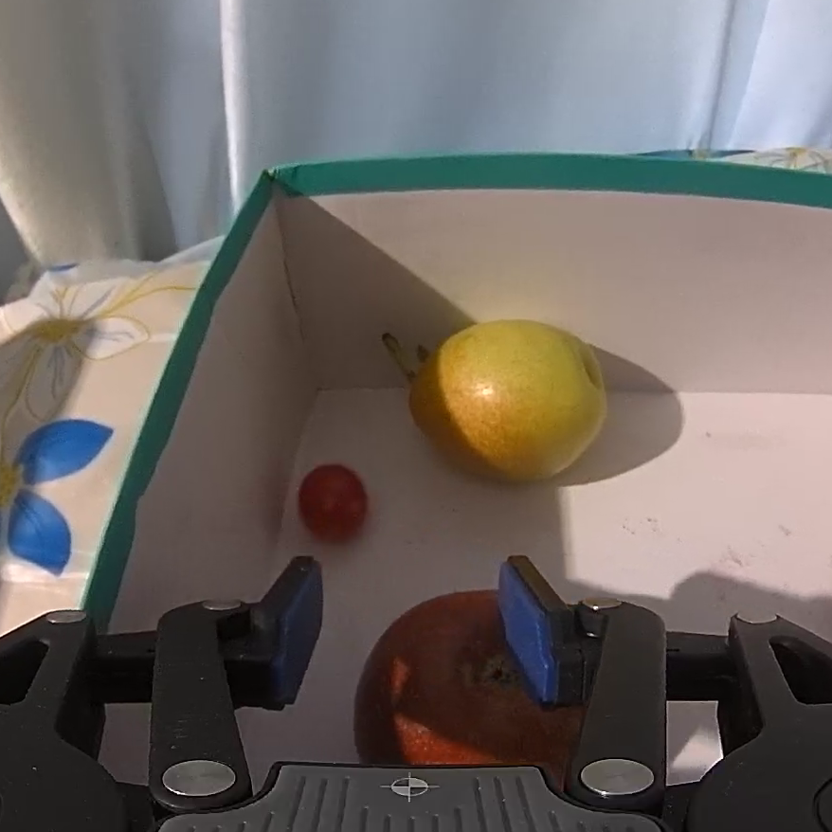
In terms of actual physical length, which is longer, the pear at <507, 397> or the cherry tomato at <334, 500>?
the pear
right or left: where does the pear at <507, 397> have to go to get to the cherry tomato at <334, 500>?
left
